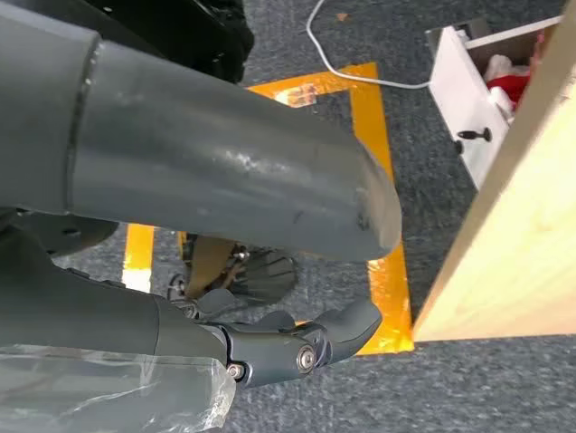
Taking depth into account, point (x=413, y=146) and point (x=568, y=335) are 39.9 centimetres apart.
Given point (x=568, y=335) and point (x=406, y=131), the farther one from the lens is point (x=406, y=131).
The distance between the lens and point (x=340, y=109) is 82.7 centimetres.
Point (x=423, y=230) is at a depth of 69.2 centimetres.
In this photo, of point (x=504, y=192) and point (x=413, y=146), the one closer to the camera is point (x=504, y=192).
